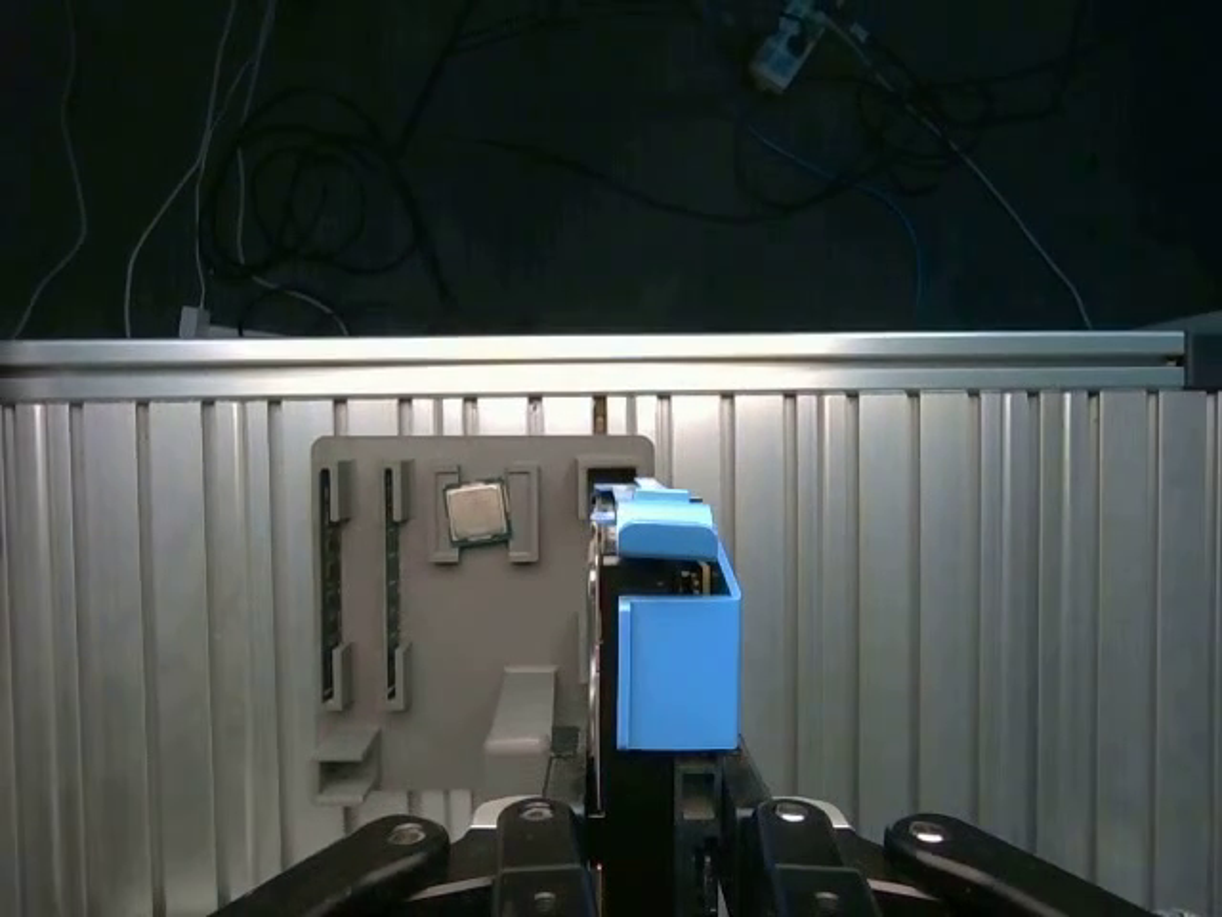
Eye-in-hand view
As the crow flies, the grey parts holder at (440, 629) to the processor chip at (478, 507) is 8.1cm.
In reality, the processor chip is 3.6cm wide.
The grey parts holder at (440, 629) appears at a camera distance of 46.1cm.
